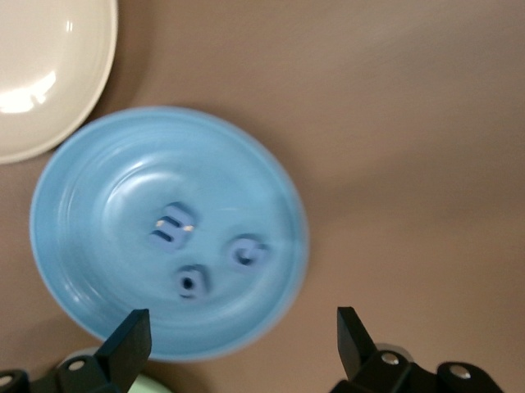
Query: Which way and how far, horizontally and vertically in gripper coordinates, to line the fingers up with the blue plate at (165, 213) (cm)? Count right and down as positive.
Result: -6.6, -3.8
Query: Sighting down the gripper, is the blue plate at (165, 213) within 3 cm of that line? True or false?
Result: False
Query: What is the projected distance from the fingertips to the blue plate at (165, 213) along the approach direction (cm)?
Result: 9.0
